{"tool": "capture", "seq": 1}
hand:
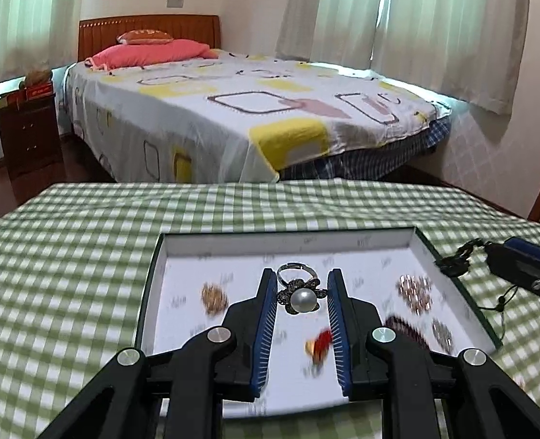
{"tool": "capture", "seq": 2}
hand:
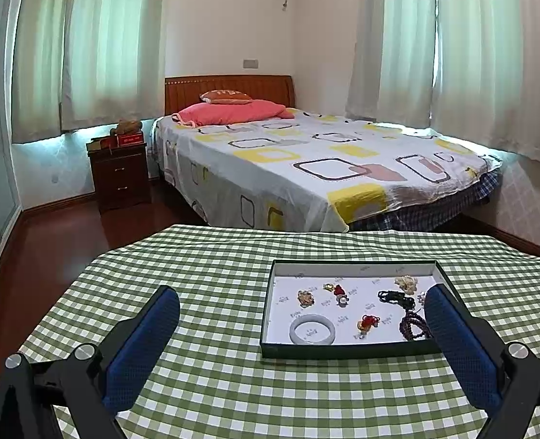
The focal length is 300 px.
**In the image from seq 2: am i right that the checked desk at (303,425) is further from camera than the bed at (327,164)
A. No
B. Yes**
A

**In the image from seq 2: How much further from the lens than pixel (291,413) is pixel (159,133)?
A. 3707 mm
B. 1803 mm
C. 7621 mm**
B

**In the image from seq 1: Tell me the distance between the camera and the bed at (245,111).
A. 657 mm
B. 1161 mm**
A

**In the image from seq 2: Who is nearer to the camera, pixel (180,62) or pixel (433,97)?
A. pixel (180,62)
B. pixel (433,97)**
B

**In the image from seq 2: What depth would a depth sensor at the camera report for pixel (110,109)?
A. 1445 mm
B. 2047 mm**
B

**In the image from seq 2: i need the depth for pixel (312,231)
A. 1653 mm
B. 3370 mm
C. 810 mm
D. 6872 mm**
C

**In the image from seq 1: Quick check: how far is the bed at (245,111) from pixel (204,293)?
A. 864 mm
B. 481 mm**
B

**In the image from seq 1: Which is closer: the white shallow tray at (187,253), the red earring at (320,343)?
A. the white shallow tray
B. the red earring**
B

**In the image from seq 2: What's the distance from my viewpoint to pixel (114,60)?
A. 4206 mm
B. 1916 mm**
B

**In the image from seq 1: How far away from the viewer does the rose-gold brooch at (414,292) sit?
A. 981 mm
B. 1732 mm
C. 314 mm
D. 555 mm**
C

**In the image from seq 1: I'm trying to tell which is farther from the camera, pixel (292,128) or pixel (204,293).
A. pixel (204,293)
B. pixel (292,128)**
B

